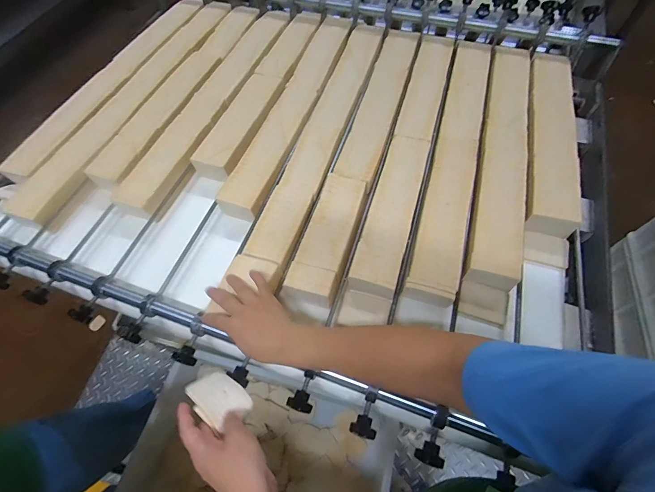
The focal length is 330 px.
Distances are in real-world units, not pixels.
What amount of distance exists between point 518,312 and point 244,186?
51.1 centimetres

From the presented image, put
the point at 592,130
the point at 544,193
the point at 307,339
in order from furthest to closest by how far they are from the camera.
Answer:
the point at 592,130 → the point at 544,193 → the point at 307,339

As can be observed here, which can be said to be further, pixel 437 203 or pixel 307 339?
pixel 437 203

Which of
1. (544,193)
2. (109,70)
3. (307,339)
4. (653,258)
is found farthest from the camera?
(653,258)

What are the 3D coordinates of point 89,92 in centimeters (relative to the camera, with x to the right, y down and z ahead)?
(-56.7, -36.5, 79.4)

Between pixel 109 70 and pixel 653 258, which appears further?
pixel 653 258

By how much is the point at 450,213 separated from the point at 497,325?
0.199 metres

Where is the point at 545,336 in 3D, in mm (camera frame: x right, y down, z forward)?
(349, 145, 534)

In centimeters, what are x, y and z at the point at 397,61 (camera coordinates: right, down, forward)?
(16.3, -42.7, 77.1)

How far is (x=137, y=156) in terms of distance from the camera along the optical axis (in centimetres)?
68.5

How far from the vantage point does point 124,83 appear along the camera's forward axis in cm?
80.1

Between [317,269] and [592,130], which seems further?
[592,130]

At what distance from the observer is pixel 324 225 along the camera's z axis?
0.577 metres

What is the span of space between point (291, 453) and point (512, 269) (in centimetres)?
76.9

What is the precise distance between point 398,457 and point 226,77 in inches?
52.45

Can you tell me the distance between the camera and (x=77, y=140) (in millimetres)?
723

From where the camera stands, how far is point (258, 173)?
64.1cm

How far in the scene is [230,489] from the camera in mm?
339

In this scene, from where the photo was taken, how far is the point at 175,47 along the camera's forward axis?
0.851 metres

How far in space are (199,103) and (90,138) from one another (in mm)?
243

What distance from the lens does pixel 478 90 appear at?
2.348ft

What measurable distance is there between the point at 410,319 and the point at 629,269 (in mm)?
950

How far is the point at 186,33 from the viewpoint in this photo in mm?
877
